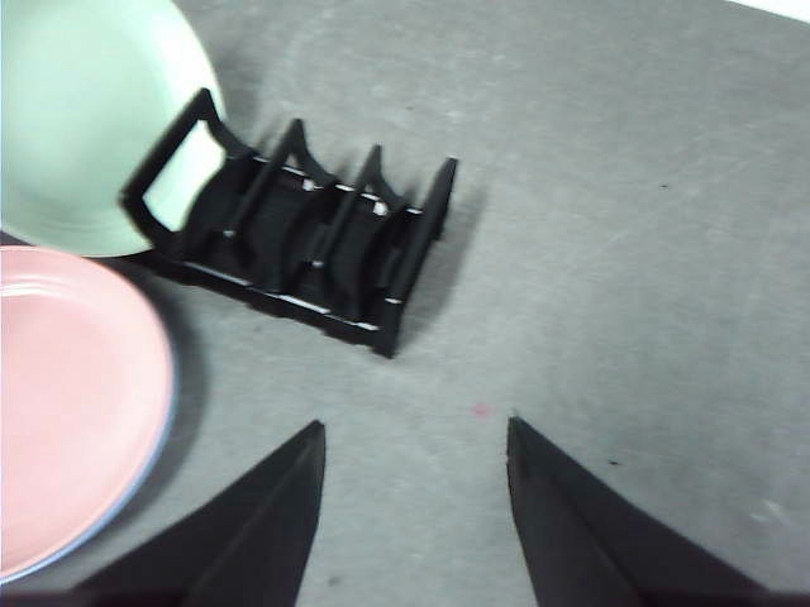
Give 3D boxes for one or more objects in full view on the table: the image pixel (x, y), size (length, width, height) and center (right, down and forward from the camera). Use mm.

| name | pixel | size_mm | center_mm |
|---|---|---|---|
| black dish rack | [279, 234] | [184, 113, 78] | [-71, -54, 387] |

